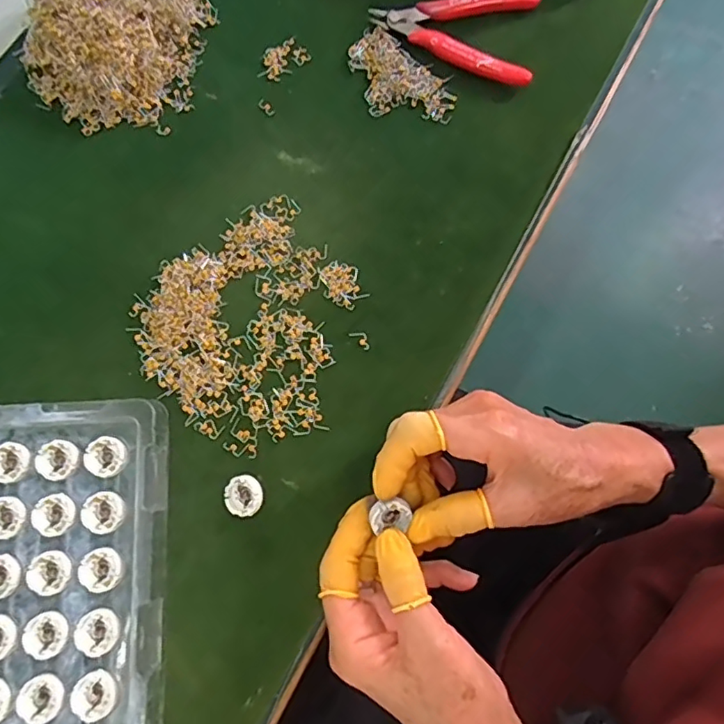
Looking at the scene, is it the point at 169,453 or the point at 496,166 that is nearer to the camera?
the point at 169,453

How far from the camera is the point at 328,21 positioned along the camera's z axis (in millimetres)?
411

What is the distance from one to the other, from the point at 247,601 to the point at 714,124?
4.494 feet

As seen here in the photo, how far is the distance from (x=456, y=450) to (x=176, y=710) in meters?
0.211

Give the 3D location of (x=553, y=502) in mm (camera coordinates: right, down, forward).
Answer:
(98, 72, 290)

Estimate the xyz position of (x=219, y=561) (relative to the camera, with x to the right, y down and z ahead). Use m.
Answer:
(-0.083, 0.115, 0.324)

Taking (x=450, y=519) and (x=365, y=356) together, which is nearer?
(x=450, y=519)

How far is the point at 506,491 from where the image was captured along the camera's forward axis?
0.288m

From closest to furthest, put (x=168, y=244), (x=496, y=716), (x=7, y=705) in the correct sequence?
1. (x=496, y=716)
2. (x=7, y=705)
3. (x=168, y=244)

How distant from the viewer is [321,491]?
33.7 cm

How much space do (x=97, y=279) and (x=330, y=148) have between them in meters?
0.181

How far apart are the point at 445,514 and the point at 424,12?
14.09 inches

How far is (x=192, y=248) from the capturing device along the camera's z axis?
364 millimetres

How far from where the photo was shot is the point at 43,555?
309 mm

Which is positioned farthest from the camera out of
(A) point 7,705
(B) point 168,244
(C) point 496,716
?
(B) point 168,244

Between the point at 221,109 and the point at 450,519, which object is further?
the point at 221,109

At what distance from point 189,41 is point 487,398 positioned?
0.335 m

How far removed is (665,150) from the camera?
1.204 m

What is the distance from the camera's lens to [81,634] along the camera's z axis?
0.993ft

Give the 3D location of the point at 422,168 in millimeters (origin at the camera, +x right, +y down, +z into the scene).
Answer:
(42, -135, 387)

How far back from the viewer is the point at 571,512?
295mm

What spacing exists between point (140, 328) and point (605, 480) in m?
0.287

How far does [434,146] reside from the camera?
39.3 cm
